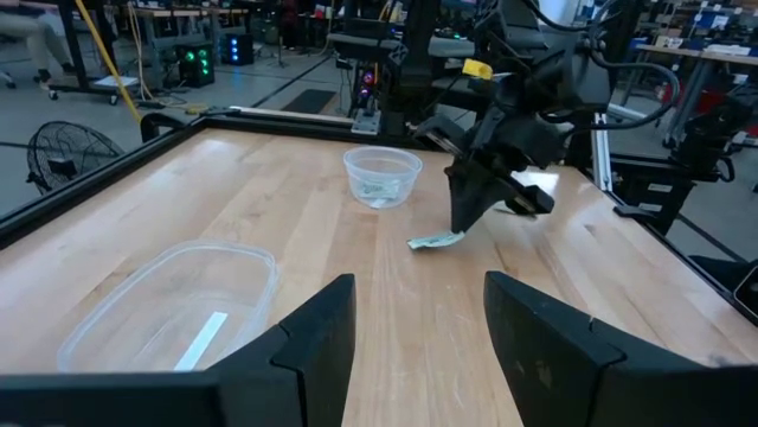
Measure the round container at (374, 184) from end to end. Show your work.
Physical size ~ 8.8 cm
Edge pixels: (348, 177), (415, 177)
Size in pixels = 415 - 348 = 67 px
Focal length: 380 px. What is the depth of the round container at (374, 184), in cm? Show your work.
Distance = focal length * physical size / size in pixels = 380 * 8.8 / 67 = 49.9 cm
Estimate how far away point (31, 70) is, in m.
3.851
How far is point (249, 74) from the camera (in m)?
4.295
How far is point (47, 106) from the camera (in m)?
3.180
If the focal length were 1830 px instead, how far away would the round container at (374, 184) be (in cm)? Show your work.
Distance = focal length * physical size / size in pixels = 1830 * 8.8 / 67 = 240.4 cm
